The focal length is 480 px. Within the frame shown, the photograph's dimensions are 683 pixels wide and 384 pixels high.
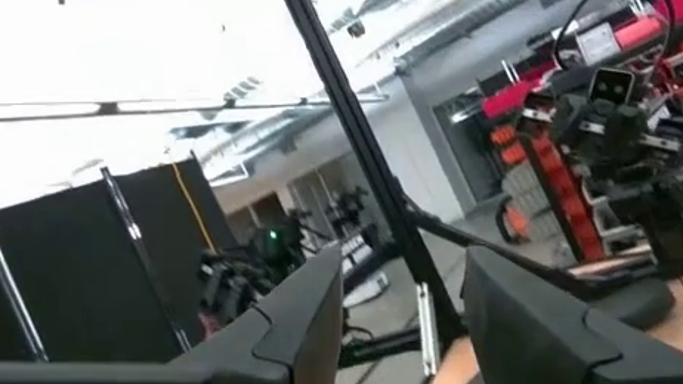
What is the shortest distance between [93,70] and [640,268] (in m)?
3.461

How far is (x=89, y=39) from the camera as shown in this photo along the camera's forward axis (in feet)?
9.884

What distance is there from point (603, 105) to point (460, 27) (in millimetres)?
4488

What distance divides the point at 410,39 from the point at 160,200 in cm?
325.6

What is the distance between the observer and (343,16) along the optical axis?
4117 millimetres

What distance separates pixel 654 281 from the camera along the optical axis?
0.591m

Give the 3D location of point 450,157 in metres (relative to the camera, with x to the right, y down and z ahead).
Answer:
(1.092, -0.351, 4.766)

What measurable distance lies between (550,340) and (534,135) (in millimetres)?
593

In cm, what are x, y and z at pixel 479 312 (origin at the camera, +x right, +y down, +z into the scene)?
(2.7, 2.3, 9.2)

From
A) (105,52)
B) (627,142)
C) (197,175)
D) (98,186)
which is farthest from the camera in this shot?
(105,52)

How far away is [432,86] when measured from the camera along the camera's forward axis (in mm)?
4799

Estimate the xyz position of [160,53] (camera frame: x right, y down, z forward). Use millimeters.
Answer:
(-1297, -993, 3436)

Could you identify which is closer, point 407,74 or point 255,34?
point 255,34

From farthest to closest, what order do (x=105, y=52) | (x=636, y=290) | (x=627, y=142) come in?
(x=105, y=52)
(x=636, y=290)
(x=627, y=142)

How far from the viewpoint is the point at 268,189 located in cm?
476.6

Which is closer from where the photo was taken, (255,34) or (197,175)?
(197,175)

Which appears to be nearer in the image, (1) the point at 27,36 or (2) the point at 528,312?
(2) the point at 528,312

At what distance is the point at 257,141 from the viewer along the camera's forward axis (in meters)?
4.790

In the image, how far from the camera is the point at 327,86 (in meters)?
0.820

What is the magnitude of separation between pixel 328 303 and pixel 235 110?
4.374 meters

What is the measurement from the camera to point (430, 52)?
4.788m

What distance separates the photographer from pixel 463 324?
80.8 cm

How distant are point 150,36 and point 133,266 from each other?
179.5 cm
